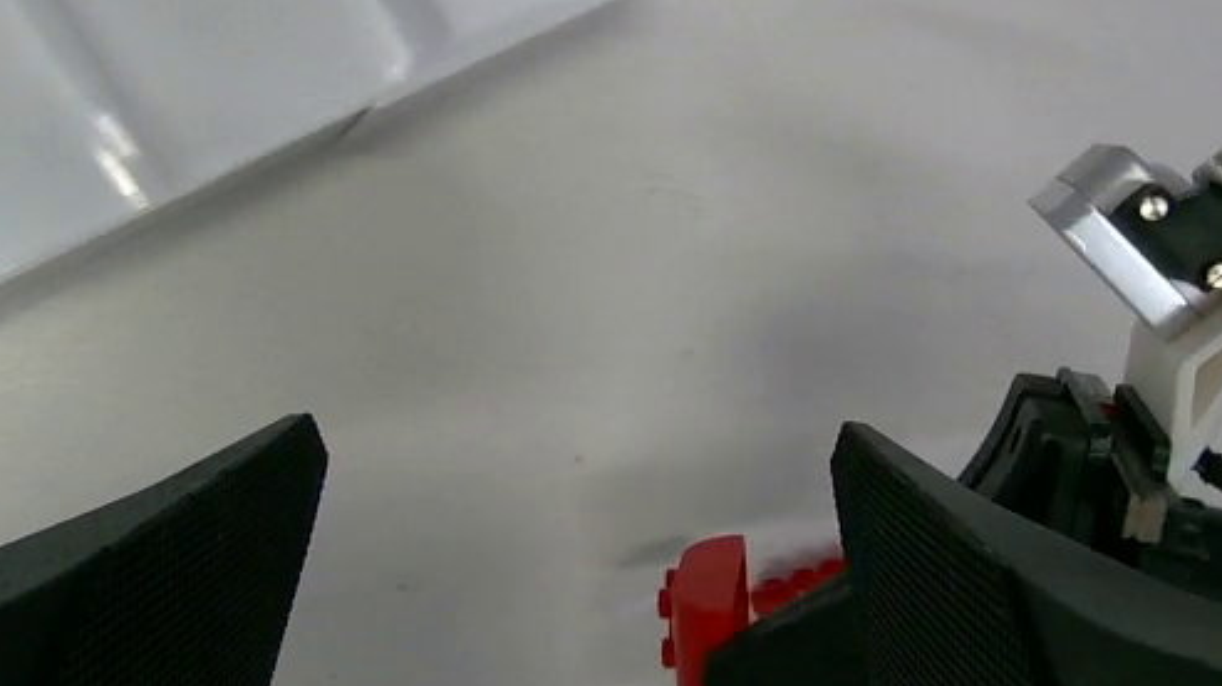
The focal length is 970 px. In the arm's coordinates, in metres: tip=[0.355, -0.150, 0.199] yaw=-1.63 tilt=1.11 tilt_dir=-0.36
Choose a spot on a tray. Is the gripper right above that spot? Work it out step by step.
Tray: pixel (122, 18)
Where the gripper would land: (302, 445)
Error right in the image: about -0.063 m
Error up in the image: about 0.128 m
Image right, in the arm's axes = (cos(yaw), sin(yaw)) = (cos(-1.63), sin(-1.63)) = (-0.059, -0.998)
Image up, in the arm's axes = (-sin(yaw), cos(yaw)) = (0.998, -0.059)
Move = error right * image right + error up * image up = -0.063 * (-0.059, -0.998) + 0.128 * (0.998, -0.059) = (0.131, 0.055) m
Goal = tip + move = (0.355, -0.150) + (0.131, 0.055) = (0.486, -0.095) m
Distance to move = sqrt(0.131^2 + 0.055^2) = 0.142 m
Lined up (within 0.02 m)? 0.142 >= 0.02, so no
